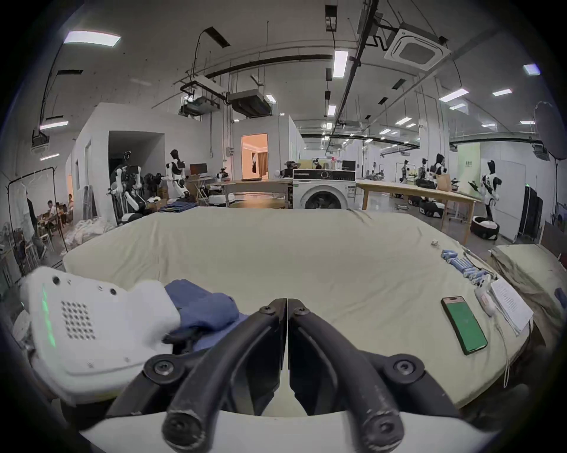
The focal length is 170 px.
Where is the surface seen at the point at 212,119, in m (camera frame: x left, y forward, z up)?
(2.699, 5.163, 4.096)

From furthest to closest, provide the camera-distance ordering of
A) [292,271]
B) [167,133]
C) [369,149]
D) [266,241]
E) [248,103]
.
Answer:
[369,149] > [248,103] > [167,133] > [266,241] > [292,271]

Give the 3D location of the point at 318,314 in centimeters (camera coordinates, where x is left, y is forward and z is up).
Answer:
(-6.6, 28.2, -16.4)

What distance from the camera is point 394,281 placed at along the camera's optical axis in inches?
13.75

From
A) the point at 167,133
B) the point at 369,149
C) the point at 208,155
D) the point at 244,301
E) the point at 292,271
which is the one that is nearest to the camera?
the point at 244,301

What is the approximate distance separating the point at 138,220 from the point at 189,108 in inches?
220.30

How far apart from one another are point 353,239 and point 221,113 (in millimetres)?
6745

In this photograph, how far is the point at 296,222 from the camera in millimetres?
827

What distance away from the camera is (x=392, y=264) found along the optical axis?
0.421m

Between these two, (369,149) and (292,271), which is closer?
(292,271)

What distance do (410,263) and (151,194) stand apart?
531.5 centimetres

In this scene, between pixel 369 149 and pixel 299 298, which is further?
pixel 369 149

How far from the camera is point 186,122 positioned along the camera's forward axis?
436.4cm

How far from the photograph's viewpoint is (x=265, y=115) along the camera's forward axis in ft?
18.118

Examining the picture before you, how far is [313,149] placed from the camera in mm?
7557

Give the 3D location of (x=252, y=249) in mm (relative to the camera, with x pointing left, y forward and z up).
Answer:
(104, 554, -75)

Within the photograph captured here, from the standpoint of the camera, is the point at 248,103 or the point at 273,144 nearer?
the point at 248,103

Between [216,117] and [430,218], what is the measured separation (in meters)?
7.408

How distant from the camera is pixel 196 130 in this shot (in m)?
4.881

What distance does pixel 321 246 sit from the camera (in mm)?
561

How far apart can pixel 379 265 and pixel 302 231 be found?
0.356 meters

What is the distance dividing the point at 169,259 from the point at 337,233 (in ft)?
2.098

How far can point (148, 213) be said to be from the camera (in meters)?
2.438
